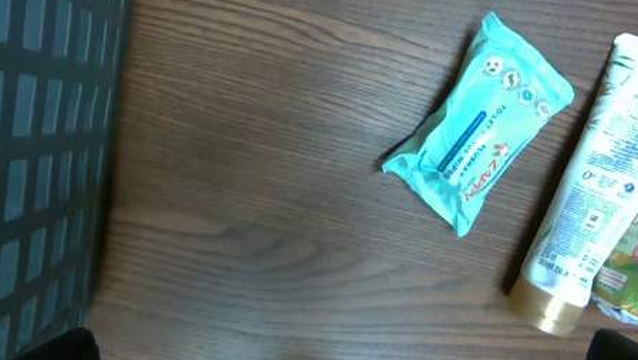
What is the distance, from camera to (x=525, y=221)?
343 millimetres

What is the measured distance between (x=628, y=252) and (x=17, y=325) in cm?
36.5

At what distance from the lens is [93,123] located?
276 millimetres

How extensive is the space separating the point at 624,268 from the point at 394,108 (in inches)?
7.53

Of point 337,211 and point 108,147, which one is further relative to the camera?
point 337,211

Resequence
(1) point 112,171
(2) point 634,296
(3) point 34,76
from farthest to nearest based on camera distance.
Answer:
(1) point 112,171
(2) point 634,296
(3) point 34,76

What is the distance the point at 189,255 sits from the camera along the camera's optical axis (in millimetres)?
355

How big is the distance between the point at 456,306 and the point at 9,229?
0.29m

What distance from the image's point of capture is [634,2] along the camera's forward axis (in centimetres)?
32.1

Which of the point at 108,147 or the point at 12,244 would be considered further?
the point at 108,147

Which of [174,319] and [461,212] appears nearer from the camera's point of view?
[461,212]

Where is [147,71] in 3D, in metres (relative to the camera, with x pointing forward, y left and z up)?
(0.338, 0.124, 0.078)

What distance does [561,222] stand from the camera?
1.011 feet

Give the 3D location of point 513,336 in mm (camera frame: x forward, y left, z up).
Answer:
(355, -154, -124)

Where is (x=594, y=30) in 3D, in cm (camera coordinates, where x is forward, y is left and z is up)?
(32.4, -19.8, 10.7)

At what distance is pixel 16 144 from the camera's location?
0.653ft

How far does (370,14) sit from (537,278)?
21.7 centimetres

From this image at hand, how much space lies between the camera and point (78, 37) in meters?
0.24

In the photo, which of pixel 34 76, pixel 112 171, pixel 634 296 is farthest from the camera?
pixel 112 171

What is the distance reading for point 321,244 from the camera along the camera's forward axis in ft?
1.15

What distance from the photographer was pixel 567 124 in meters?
0.33

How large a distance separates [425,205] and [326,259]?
8.6 cm

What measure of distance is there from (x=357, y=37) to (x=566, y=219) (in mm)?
192
